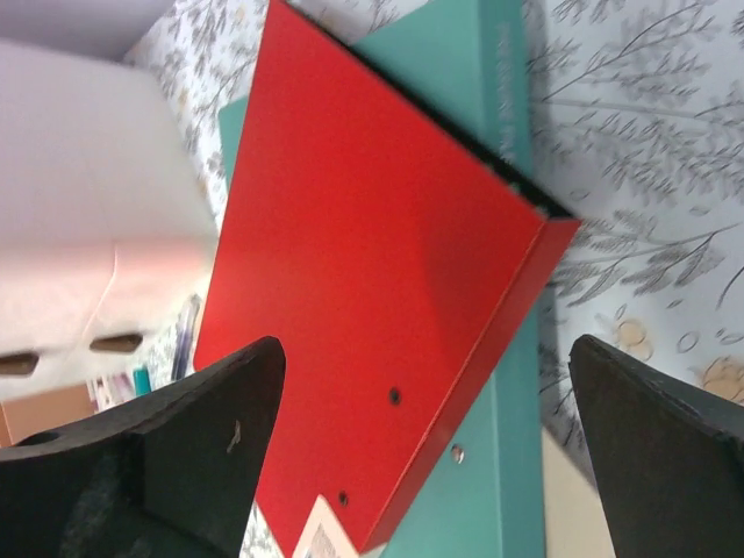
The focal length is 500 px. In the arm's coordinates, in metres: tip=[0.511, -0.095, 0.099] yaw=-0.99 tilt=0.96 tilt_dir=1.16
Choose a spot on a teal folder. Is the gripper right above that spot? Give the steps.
Teal folder: pixel (450, 51)
Going straight down, the gripper lands at: (494, 325)
Gap right in the image ≈ -0.033 m
Gap up in the image ≈ 0.105 m
Image right, in the arm's axes = (cos(yaw), sin(yaw)) = (cos(-0.99), sin(-0.99)) = (0.549, -0.836)
Image up, in the arm's axes = (-sin(yaw), cos(yaw)) = (0.836, 0.549)
Move = gap right × image right + gap up × image up = -0.033 × (0.549, -0.836) + 0.105 × (0.836, 0.549) = (0.070, 0.085) m
Goal = tip + move = (0.511, -0.095) + (0.070, 0.085) = (0.581, -0.010) m
Length of the move = √(0.070² + 0.085²) = 0.110 m
Lined up (within 0.02 m)? 0.110 ≥ 0.02, so no
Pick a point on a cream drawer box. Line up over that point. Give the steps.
Cream drawer box: pixel (73, 227)
Going straight down, the gripper lands at: (494, 325)
Gap right in the image ≈ -0.290 m
Gap up in the image ≈ 0.036 m
Image right, in the arm's axes = (cos(yaw), sin(yaw)) = (cos(-0.99), sin(-0.99)) = (0.549, -0.836)
Image up, in the arm's axes = (-sin(yaw), cos(yaw)) = (0.836, 0.549)
Move = gap right × image right + gap up × image up = -0.290 × (0.549, -0.836) + 0.036 × (0.836, 0.549) = (-0.129, 0.262) m
Goal = tip + move = (0.511, -0.095) + (-0.129, 0.262) = (0.382, 0.167) m
Length of the move = √((-0.129)² + 0.262²) = 0.292 m
Lined up already (within 0.02 m)? 0.292 ≥ 0.02, so no
